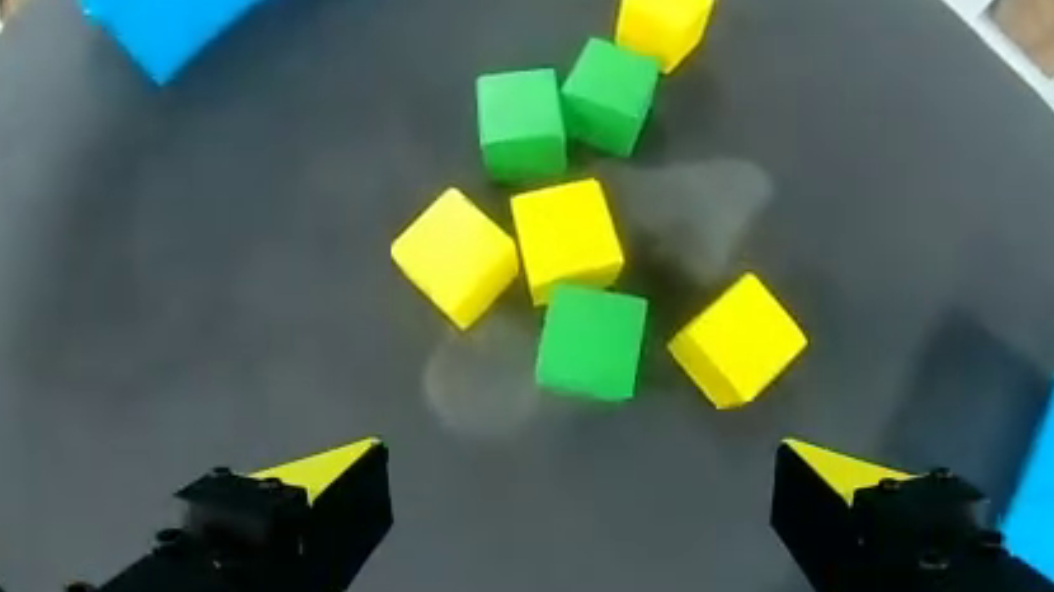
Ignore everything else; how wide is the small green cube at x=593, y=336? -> 29 millimeters wide.
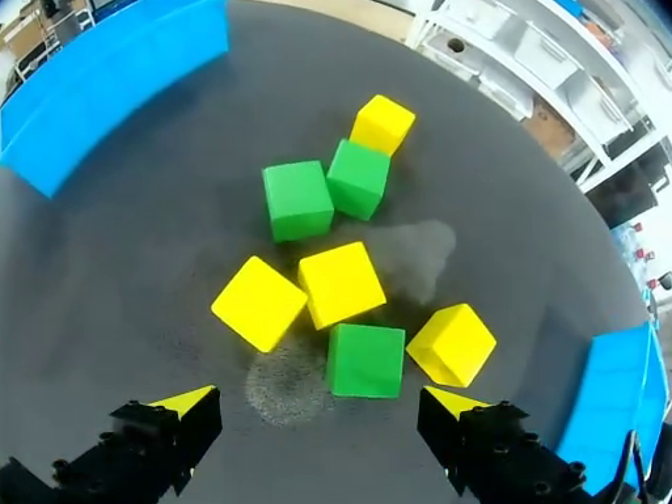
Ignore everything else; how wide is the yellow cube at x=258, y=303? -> 30 millimeters wide.
